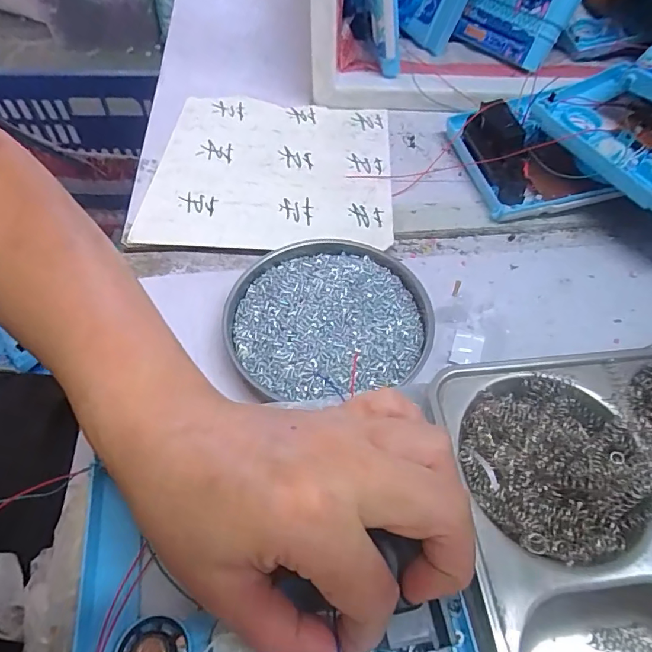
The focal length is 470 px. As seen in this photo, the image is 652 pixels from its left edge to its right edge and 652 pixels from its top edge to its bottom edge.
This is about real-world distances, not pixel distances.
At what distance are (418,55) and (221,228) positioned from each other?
319 millimetres

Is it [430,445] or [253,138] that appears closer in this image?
[430,445]

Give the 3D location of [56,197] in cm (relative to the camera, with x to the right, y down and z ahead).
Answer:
(-15.8, -7.5, 27.6)

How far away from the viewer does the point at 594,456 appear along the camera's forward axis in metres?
0.244

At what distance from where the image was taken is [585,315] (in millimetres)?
347

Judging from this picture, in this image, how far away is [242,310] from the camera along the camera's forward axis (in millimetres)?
329

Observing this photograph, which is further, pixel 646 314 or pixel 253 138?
pixel 253 138

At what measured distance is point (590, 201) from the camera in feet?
1.284

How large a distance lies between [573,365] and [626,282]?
0.139 m

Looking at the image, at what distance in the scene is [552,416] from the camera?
25.5 cm

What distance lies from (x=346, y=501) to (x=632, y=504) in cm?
16.4

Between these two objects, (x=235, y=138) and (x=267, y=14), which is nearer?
(x=235, y=138)

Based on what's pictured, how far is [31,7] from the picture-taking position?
1.988m

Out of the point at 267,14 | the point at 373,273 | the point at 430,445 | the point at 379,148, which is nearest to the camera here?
the point at 430,445

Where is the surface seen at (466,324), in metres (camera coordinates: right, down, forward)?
(0.103, -0.001, 0.340)

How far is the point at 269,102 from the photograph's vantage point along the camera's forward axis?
50.0 centimetres

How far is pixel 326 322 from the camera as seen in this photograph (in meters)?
0.316

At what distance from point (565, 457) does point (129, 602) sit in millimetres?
221

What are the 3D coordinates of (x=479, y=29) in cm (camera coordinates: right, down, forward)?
(17.0, -32.8, 51.5)

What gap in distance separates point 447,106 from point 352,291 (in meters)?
0.280

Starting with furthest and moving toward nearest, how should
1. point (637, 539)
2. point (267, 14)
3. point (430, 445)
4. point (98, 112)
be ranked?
point (98, 112) → point (267, 14) → point (637, 539) → point (430, 445)

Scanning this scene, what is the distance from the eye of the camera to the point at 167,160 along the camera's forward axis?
43.9 cm

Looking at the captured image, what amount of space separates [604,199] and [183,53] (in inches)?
19.58
